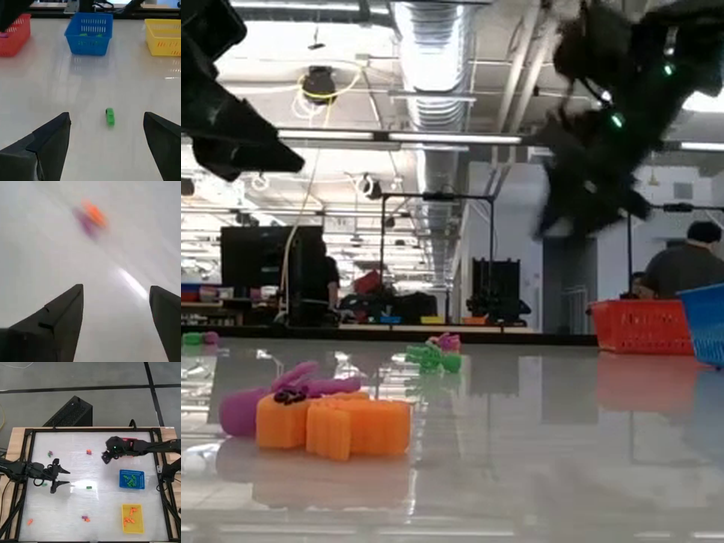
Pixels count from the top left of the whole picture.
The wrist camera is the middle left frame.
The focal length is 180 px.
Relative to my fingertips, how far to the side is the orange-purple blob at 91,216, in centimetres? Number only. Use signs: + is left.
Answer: +2.5
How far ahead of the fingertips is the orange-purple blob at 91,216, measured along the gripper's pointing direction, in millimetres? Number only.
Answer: 152
